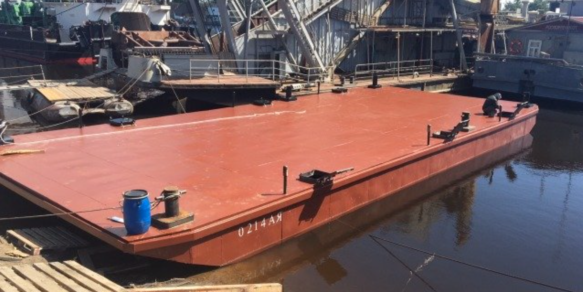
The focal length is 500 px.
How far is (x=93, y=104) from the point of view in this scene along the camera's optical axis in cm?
1906

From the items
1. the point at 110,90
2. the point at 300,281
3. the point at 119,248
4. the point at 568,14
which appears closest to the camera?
the point at 119,248

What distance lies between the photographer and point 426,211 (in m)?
11.4

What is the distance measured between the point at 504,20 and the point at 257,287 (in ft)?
105

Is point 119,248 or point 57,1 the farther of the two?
point 57,1

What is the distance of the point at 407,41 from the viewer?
2872 cm

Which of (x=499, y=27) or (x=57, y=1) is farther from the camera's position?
(x=57, y=1)

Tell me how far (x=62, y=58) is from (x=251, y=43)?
21.4 meters

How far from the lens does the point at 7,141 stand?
10.7m

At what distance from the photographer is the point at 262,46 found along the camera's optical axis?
21547mm

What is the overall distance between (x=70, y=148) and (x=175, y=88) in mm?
6185

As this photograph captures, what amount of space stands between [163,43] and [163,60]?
17.3 ft

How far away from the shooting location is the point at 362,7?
25844mm

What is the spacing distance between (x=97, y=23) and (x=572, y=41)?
31235mm

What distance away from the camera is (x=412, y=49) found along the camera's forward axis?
2927 centimetres

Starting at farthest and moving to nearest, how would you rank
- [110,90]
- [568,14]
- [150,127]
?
[568,14], [110,90], [150,127]

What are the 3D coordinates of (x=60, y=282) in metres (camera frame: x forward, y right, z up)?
(6.07, -2.78, -1.64)

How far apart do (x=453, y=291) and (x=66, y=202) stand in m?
6.22

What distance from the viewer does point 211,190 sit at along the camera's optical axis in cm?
862

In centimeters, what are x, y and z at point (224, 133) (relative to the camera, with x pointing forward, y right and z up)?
(1273, -170, 31)

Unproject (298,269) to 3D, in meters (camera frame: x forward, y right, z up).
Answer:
(8.55, 0.12, -2.10)

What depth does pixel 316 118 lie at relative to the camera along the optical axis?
14.8 metres
